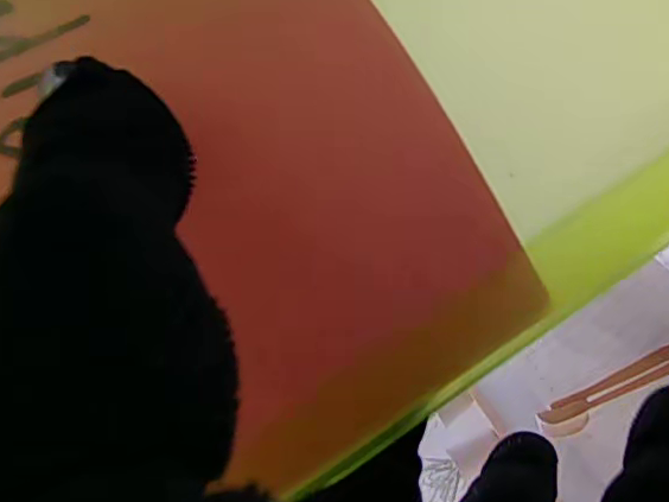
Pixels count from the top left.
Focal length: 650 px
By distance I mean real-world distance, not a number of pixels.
point (380,393) to point (383,334) straight line: 10 millimetres
point (388,402) distance from point (626,330): 571 millimetres
dist point (348,396) to point (341,343): 9 millimetres
shallower of point (626,330) and point (388,402): Point (388,402)
point (348,396) depth (from camera): 107 millimetres
camera depth of point (383,334): 108 millimetres
